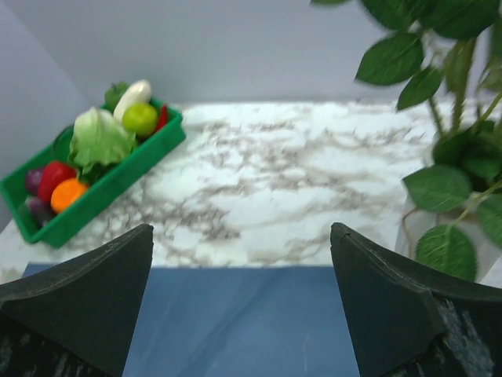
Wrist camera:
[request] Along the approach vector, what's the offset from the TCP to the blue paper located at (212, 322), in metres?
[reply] 0.054 m.
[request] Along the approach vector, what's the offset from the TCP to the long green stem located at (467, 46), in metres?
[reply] 0.095 m.
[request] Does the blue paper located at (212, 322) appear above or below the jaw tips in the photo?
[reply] Below.
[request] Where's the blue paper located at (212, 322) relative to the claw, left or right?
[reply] Left.
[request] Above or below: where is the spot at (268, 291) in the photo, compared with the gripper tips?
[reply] Below.
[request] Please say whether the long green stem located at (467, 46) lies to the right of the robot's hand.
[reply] Yes.
